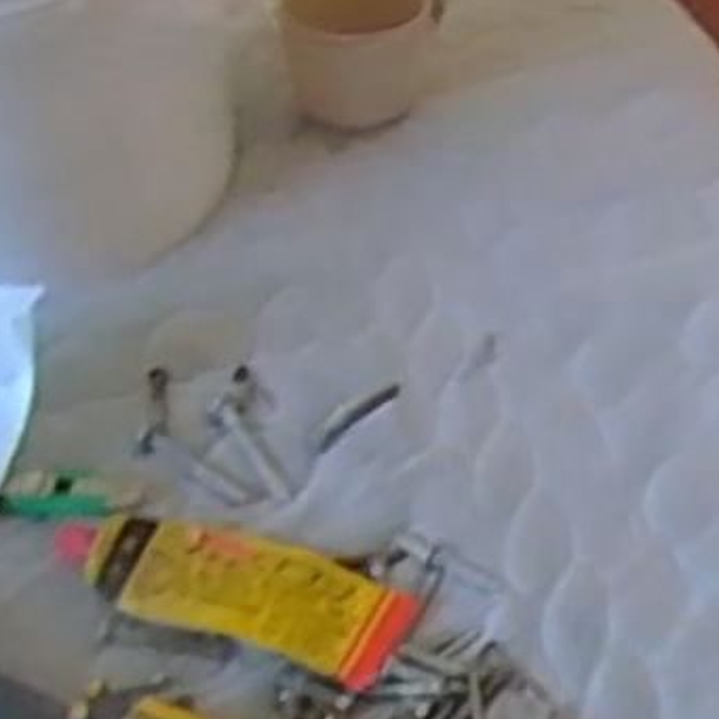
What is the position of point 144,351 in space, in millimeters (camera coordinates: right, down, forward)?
(-79, -3, 580)

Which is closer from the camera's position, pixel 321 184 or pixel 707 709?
pixel 707 709

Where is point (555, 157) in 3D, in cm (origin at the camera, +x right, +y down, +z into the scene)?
(8.1, -8.4, 64.7)

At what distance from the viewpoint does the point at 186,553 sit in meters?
0.50

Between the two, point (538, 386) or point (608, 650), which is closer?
point (608, 650)

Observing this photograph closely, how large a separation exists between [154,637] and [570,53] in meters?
0.34

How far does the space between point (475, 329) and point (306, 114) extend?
5.60 inches

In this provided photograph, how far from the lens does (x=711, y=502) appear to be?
0.51 meters

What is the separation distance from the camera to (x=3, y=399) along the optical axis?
1.754 feet

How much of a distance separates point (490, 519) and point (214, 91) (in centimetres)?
19.0

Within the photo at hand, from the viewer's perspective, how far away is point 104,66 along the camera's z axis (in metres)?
0.53

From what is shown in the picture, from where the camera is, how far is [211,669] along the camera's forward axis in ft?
1.57

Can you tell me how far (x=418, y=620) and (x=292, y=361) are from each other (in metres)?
0.12

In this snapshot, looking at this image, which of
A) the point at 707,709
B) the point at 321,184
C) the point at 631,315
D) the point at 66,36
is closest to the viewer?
the point at 707,709

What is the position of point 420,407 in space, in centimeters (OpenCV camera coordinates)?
(2.1, 1.7, 54.7)

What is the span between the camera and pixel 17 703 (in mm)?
463

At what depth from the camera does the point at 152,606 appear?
1.603 ft

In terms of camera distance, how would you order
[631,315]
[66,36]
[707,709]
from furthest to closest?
[631,315] > [66,36] > [707,709]

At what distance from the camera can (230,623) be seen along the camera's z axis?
1.566 ft

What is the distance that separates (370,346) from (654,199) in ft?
0.45

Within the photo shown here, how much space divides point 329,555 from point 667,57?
1.011 ft

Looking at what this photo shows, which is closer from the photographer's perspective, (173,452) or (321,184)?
(173,452)

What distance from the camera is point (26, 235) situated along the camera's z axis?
57.2 cm
